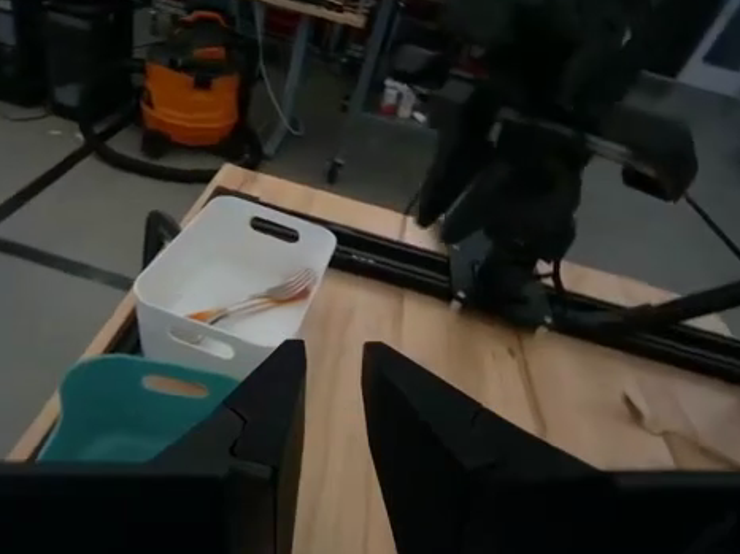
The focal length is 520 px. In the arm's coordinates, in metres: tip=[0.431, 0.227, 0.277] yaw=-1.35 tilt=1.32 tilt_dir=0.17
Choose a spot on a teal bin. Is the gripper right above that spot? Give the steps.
Teal bin: pixel (124, 416)
Spot straight below the gripper: below the picture
Gap right in the picture: about -0.097 m
Gap up in the picture: about 0.180 m
Picture right, in the arm's axes = (cos(yaw), sin(yaw)) = (cos(-1.35), sin(-1.35)) = (0.219, -0.976)
Picture up, in the arm's axes = (-sin(yaw), cos(yaw)) = (0.976, 0.219)
Move = gap right * picture right + gap up * picture up = -0.097 * (0.219, -0.976) + 0.180 * (0.976, 0.219) = (0.154, 0.134) m
New position = tip + move = (0.431, 0.227) + (0.154, 0.134) = (0.585, 0.361) m
Length of the move = sqrt(0.154^2 + 0.134^2) = 0.204 m
Lined up (within 0.02 m)? 0.204 >= 0.02, so no
